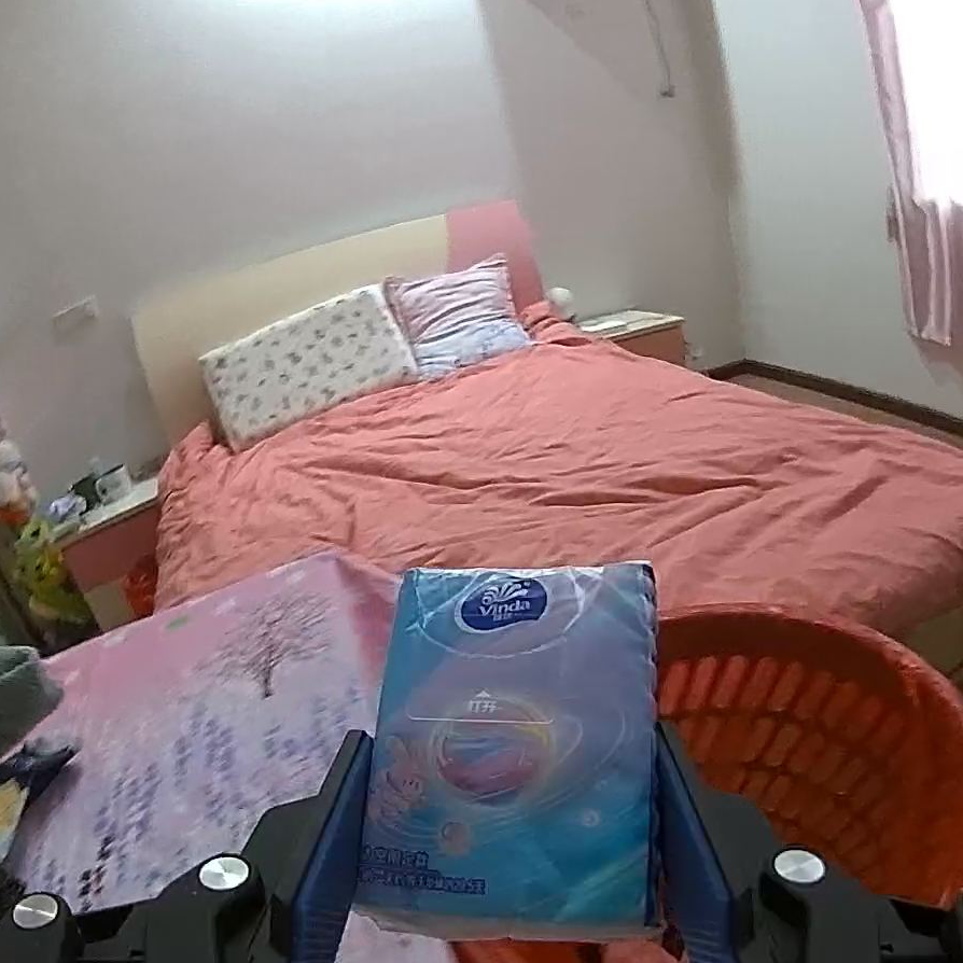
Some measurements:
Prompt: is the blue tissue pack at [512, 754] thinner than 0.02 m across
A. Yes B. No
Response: B

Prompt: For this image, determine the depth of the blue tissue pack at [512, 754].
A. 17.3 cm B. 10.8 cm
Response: B

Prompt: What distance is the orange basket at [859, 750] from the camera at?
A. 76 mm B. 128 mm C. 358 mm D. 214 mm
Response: C

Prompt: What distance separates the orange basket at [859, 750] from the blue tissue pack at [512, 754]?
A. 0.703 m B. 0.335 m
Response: B

